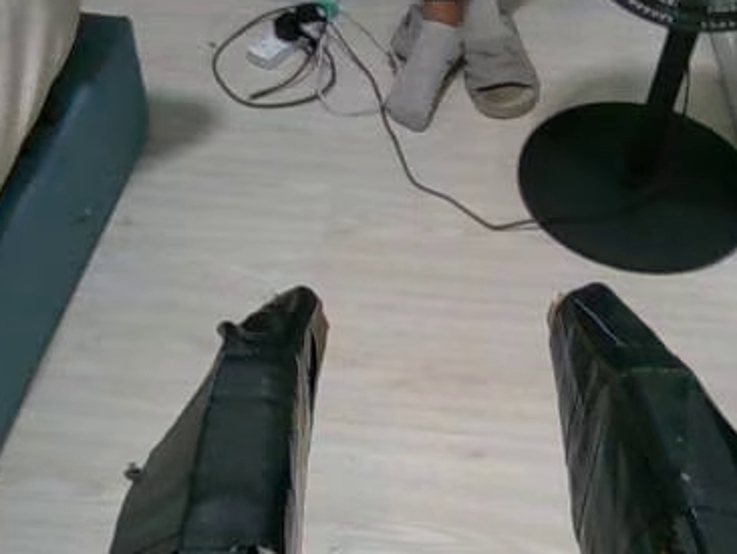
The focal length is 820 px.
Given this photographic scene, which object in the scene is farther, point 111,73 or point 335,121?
point 335,121

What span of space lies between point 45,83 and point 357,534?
58.9cm

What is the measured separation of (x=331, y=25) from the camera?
1387mm

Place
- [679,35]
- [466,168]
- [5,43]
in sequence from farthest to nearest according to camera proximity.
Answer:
[466,168] > [679,35] > [5,43]

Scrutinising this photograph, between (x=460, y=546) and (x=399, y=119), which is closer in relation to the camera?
(x=460, y=546)

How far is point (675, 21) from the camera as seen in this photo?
0.86 metres

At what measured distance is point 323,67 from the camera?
1.33m

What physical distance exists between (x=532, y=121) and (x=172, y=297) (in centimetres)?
60.2

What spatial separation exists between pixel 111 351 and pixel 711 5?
0.79 meters

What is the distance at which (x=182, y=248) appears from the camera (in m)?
1.09

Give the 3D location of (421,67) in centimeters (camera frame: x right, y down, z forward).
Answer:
(8.3, -32.1, 122.8)

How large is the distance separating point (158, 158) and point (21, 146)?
32.6 cm

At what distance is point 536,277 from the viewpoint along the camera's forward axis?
1052 millimetres

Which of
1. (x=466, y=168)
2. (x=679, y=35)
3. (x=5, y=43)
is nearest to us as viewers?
(x=5, y=43)

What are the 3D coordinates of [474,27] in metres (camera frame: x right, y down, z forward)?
(0.170, -0.398, 1.270)

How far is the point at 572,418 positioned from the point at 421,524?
80.3 cm

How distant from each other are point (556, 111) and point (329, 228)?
16.51 inches

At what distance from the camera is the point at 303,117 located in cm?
125.2

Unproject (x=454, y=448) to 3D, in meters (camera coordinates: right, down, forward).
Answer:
(0.096, 0.189, 0.913)

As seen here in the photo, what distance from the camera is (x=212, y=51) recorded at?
4.461 feet

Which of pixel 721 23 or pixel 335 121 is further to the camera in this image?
pixel 335 121

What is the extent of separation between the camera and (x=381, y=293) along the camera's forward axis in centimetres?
104.2

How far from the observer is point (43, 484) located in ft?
2.94
